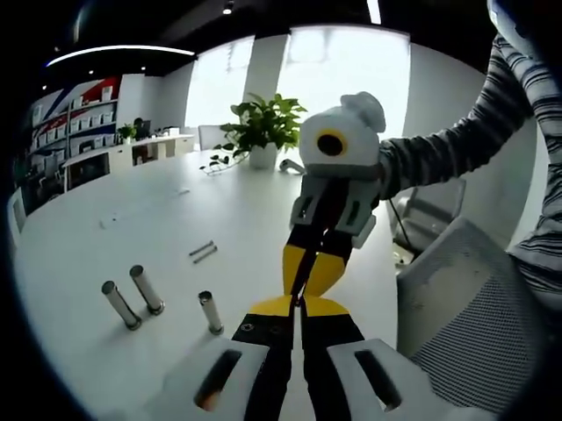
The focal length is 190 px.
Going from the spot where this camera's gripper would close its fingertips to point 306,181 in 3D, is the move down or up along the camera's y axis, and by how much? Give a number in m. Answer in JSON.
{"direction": "up", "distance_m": 0.094}

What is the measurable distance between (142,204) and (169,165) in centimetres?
49.0

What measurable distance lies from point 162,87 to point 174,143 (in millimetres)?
2990

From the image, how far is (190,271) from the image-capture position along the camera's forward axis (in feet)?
0.79

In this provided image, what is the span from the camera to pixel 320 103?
7.592 ft

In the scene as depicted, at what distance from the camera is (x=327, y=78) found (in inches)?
83.73

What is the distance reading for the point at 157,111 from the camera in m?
3.65

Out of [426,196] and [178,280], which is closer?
[178,280]

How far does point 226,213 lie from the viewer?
0.42 meters

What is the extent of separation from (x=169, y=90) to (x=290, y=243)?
18.671 ft

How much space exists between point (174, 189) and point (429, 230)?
5.350 ft

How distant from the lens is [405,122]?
1957 mm

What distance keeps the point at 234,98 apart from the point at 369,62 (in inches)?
96.25

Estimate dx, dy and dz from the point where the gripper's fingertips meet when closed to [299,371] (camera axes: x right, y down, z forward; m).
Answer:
(0.003, 0.103, 0.025)

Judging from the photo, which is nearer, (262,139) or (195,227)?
(195,227)

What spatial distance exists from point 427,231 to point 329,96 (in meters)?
2.15

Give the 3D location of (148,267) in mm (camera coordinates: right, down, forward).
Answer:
(-227, 85, 220)

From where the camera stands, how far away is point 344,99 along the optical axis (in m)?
0.16

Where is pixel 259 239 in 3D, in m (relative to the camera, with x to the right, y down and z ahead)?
(-0.063, 0.047, 0.349)

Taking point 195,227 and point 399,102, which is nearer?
point 195,227

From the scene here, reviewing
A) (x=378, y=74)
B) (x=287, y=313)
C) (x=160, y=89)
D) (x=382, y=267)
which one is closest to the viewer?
(x=287, y=313)

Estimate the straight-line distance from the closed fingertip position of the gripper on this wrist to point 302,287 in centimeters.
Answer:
2.8

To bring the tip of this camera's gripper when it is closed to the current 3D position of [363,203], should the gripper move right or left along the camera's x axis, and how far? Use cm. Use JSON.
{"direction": "right", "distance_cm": 6.2}

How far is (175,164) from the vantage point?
2.592ft

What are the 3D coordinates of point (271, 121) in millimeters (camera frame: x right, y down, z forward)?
(-92, -407, 740)

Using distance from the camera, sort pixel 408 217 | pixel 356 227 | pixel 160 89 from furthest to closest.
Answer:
pixel 160 89 > pixel 408 217 > pixel 356 227

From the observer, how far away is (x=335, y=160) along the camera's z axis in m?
0.16
